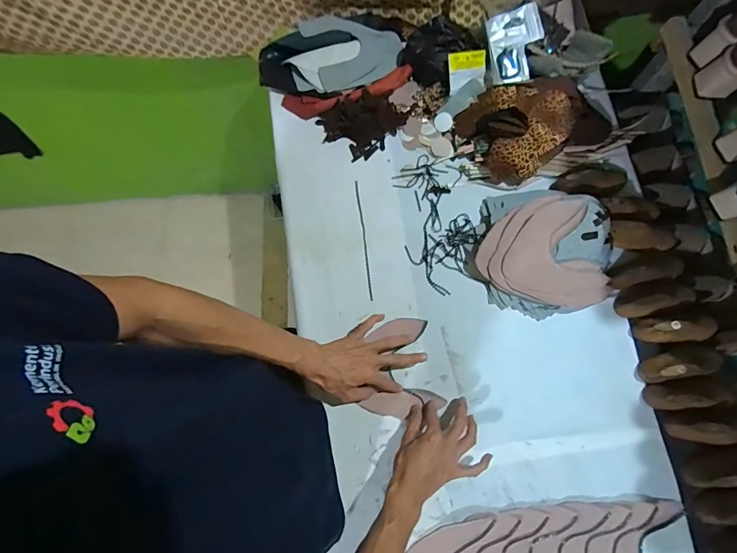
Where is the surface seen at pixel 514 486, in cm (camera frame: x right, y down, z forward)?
(23.5, 34.0, 59.3)

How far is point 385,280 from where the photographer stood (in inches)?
27.00

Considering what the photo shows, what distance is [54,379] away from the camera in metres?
0.21

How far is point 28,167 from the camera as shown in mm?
1356

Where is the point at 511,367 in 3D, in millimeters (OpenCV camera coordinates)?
(251, 159, 647)

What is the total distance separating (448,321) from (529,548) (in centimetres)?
36.9

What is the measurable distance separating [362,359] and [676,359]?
51.3cm

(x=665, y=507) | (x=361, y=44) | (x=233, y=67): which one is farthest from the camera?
(x=233, y=67)

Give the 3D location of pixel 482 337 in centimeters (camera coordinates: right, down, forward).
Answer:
(20.3, 10.8, 65.9)

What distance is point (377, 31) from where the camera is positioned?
0.81 meters

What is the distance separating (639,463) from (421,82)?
2.574ft

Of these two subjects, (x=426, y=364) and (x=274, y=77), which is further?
(x=274, y=77)

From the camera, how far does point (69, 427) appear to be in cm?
19.2

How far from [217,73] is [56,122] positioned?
1.940ft

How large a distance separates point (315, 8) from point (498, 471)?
98.3 centimetres

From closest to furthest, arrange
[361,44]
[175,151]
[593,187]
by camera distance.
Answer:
[593,187] < [361,44] < [175,151]

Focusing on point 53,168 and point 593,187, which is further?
point 53,168

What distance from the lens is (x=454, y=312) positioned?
667mm

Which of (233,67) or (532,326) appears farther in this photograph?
(233,67)

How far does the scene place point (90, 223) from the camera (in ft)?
5.12

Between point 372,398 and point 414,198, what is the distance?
381 mm

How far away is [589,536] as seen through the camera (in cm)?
57.1

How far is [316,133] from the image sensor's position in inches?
30.22
